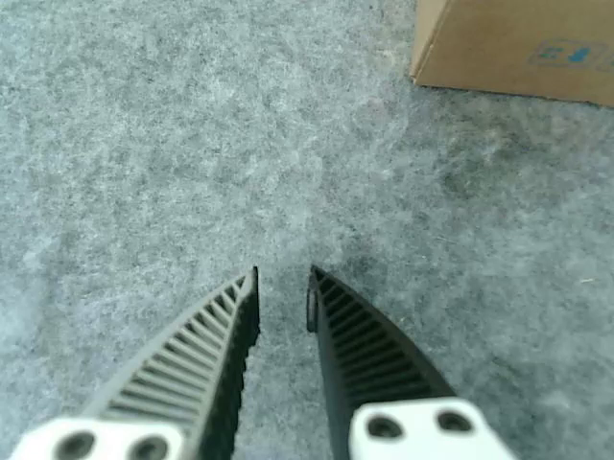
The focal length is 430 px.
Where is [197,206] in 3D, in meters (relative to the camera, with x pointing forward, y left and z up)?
(0.163, 0.041, 0.011)

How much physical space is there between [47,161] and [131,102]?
4.0 centimetres

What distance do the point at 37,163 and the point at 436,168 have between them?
0.503 feet

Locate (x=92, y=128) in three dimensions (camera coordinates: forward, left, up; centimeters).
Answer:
(17.1, 8.4, 4.2)

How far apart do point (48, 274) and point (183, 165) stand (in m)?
0.06

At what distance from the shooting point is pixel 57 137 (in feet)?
0.56

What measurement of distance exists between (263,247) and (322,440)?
6.9 centimetres

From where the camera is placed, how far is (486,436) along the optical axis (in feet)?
0.24

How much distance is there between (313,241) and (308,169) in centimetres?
2.8

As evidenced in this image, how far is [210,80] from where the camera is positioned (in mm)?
172

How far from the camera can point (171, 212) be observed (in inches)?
6.43

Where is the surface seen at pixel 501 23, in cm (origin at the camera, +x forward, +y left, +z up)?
(13.7, -6.1, 6.7)

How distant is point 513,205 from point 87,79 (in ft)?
0.56

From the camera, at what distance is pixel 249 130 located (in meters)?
0.17

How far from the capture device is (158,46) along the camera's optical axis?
0.578 feet

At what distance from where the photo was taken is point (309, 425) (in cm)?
14.8

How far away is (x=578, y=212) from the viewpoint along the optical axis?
0.16 m

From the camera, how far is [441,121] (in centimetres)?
16.7
